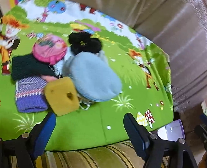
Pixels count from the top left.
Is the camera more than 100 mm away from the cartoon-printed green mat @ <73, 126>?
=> Yes
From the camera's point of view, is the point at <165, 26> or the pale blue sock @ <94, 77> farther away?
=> The point at <165, 26>
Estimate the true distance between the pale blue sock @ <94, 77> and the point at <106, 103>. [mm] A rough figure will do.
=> 112 mm
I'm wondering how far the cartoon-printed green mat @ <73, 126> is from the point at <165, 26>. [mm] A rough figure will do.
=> 776 mm
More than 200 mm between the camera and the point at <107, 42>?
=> Yes
